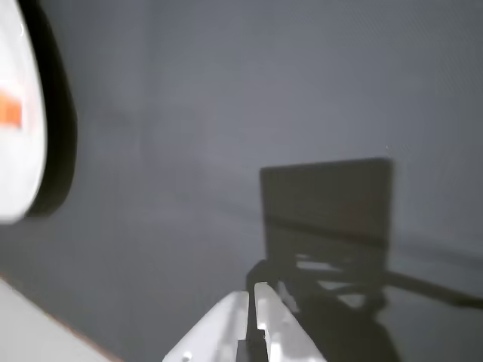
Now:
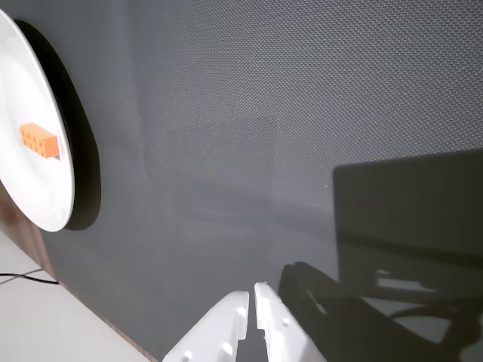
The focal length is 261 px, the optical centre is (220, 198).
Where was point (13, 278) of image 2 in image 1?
out of view
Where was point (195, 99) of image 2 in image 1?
[231, 84]
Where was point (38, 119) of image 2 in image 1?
[0, 80]
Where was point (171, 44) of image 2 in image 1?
[211, 17]
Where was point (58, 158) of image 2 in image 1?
[21, 130]
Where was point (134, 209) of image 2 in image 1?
[124, 198]
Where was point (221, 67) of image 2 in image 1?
[272, 54]
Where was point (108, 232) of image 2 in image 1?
[81, 222]
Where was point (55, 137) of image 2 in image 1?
[22, 104]
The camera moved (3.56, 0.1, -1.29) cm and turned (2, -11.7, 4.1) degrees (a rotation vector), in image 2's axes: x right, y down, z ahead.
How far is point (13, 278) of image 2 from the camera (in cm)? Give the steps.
Match in image 1: out of view, so can't triangulate
Estimated depth ≈ 42.7 cm
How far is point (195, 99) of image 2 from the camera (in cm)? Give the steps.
Match in image 1: (231, 84)
Lens distortion: small
With the camera's turn undone = (231, 84) rotated by (-2, 11.7, -4.1) degrees = (277, 89)
Shift in x = 277 - 195 = 82 px
Pixels from centre = 277 - 220 = 57 px
Depth = (focal length × move right - pixels from centre × move ahead) / shift = (261 × 3.56 - 57 × (-1.29)) / 82 = (929.16 - (-73.53)) / 82 = 1002.69 / 82 = 12.2 cm
